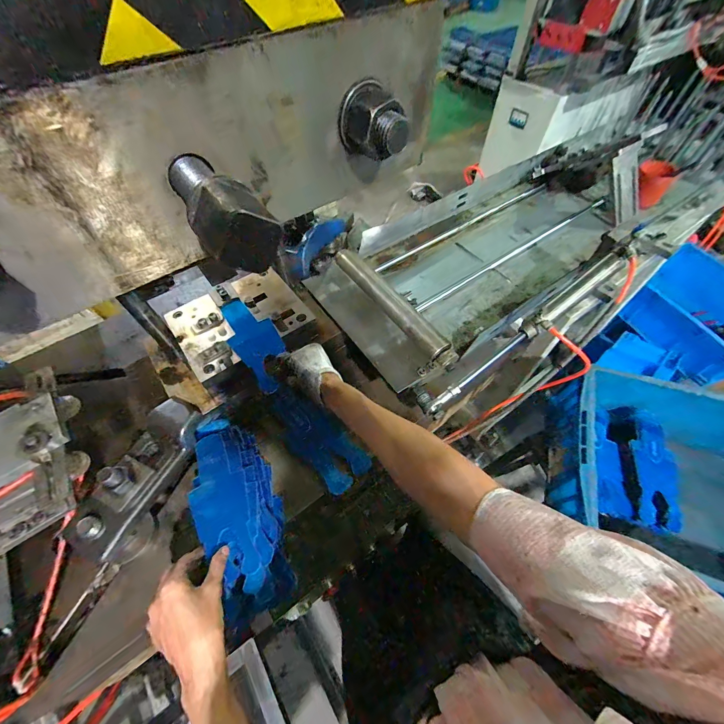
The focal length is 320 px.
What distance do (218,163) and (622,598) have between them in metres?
0.344

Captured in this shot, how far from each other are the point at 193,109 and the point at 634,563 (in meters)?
0.360

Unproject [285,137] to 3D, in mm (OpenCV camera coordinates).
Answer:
(-50, -145, 205)

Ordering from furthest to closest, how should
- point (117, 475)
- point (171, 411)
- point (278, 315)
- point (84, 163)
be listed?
1. point (278, 315)
2. point (171, 411)
3. point (117, 475)
4. point (84, 163)

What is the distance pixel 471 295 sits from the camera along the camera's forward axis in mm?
616

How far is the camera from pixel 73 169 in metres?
0.160

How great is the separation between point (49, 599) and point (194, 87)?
22.95 inches

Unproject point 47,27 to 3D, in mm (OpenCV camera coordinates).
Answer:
(-127, -135, 129)

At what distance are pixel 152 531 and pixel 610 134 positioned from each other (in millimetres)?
2408

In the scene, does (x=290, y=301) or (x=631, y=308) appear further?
(x=631, y=308)

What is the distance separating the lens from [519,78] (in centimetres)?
133.7

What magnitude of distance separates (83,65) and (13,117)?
0.123 feet

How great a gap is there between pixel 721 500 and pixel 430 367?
617 mm

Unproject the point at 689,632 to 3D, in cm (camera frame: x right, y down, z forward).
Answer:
(16.7, 13.8, 16.2)

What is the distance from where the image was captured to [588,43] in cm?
108.1

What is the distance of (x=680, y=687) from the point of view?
0.503ft

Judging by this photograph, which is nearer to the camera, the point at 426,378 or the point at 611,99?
the point at 426,378

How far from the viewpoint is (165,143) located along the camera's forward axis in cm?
17.2

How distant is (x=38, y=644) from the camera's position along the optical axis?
38.4 centimetres

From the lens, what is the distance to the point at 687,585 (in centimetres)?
18.3

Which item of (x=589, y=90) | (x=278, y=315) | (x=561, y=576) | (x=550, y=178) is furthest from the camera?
(x=589, y=90)

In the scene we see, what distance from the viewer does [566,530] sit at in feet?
0.711

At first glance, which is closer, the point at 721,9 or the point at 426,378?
the point at 426,378
